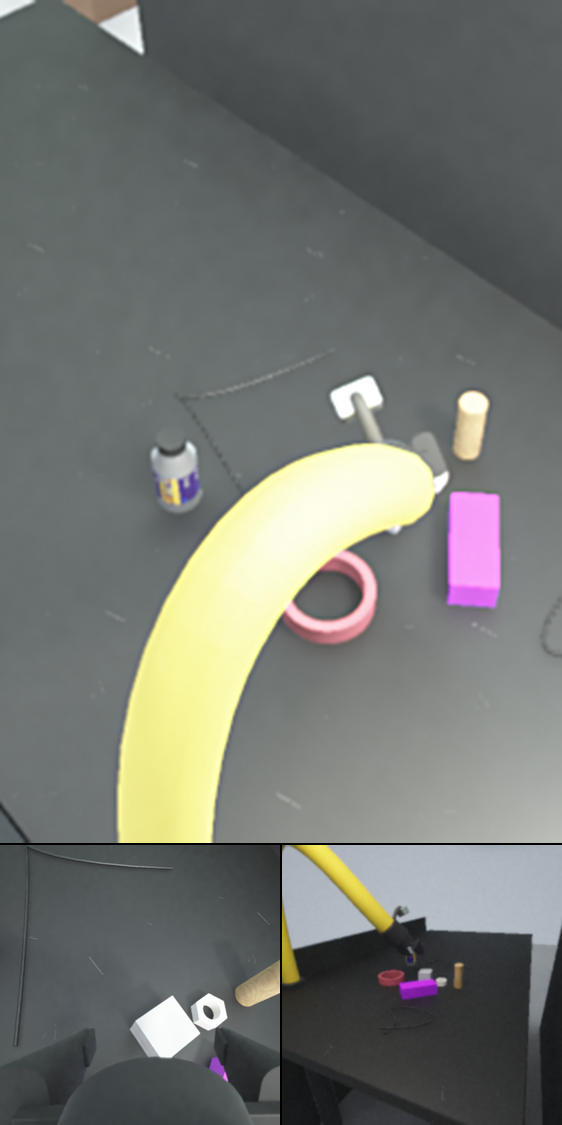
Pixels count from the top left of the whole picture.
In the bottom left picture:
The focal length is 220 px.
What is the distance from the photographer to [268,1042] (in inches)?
9.79

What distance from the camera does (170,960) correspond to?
0.874ft

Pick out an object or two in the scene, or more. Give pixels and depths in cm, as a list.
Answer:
- cube (164, 1030): 19.3 cm
- cylinder (271, 981): 20.5 cm
- nut (215, 1009): 24.4 cm

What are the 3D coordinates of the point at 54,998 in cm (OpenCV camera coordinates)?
(-8.3, 1.3, 23.0)

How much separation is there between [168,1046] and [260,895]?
0.964 feet

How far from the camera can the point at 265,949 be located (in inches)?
11.71

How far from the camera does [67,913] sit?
267mm

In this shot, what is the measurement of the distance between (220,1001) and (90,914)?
18.1cm

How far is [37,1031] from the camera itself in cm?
21.8

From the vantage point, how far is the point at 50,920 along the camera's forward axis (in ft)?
0.854

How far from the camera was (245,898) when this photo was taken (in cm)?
32.6

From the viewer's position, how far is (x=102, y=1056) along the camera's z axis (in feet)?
0.715

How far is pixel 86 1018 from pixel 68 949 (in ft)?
0.259

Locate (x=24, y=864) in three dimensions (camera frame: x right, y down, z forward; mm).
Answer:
(-137, -145, 281)
